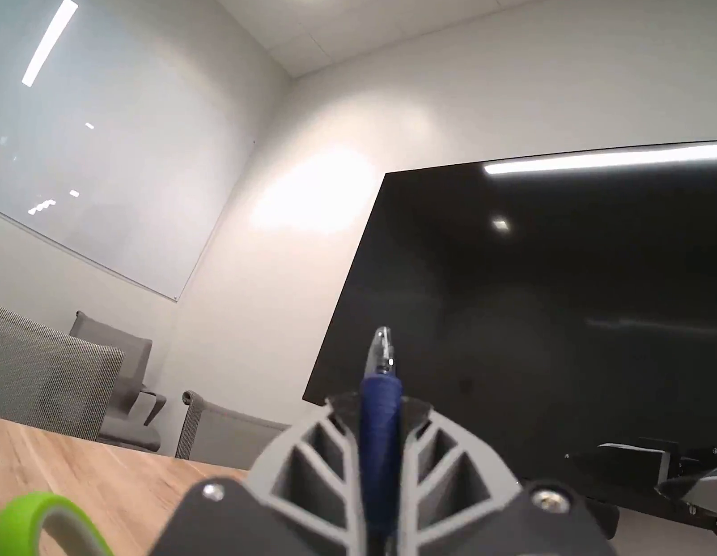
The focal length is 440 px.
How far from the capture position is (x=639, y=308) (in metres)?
0.969

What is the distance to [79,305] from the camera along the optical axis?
7.260 ft

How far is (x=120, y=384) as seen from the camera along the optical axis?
2.230 metres

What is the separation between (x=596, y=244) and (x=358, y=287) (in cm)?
79.6

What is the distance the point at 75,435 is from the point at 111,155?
6.296 feet

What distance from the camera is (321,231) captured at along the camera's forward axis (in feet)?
6.863

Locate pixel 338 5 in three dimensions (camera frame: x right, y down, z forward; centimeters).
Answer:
(-12.5, -157.3, 242.6)

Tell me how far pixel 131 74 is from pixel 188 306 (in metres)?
1.351

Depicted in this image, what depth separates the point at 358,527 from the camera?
0.073 metres

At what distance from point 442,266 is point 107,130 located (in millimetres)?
2007

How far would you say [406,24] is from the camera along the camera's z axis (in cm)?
238.9

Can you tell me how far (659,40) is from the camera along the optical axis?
4.646 feet

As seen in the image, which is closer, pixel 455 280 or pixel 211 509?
pixel 211 509

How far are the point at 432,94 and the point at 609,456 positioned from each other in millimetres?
2076

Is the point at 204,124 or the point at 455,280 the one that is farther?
the point at 204,124

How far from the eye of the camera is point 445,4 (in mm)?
2171

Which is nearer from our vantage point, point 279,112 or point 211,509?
point 211,509

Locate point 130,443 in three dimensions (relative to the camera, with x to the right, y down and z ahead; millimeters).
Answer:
(-1057, 756, 1920)

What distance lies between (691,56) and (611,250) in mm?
898

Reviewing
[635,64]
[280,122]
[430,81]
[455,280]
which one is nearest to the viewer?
[455,280]

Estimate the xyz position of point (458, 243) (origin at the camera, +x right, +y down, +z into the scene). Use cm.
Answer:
(32.2, -11.2, 138.7)

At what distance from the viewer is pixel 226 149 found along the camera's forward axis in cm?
281.4

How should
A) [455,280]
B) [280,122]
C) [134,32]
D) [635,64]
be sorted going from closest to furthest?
[455,280] → [635,64] → [134,32] → [280,122]
